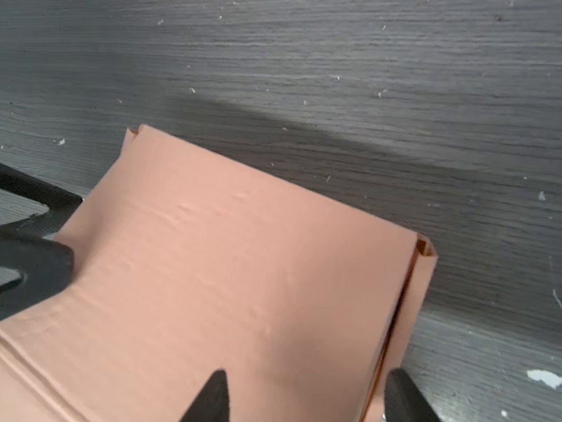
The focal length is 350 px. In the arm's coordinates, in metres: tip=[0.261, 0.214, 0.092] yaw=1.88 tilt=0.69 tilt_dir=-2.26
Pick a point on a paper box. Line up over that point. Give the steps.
Paper box: at (233, 272)
Going straight down, the gripper lands at: (326, 364)
Gap right in the image ≈ -0.036 m
Gap up in the image ≈ 0.025 m
Image right, in the arm's axes = (cos(yaw), sin(yaw)) = (cos(1.88), sin(1.88)) = (-0.304, 0.953)
Image up, in the arm's axes = (-sin(yaw), cos(yaw)) = (-0.953, -0.304)
Move = gap right * image right + gap up * image up = -0.036 * (-0.304, 0.953) + 0.025 * (-0.953, -0.304) = (-0.013, -0.042) m
New position = tip + move = (0.261, 0.214) + (-0.013, -0.042) = (0.248, 0.172) m
Length of the move = sqrt((-0.013)^2 + (-0.042)^2) = 0.044 m
Already lined up (within 0.02 m)? 0.044 >= 0.02, so no
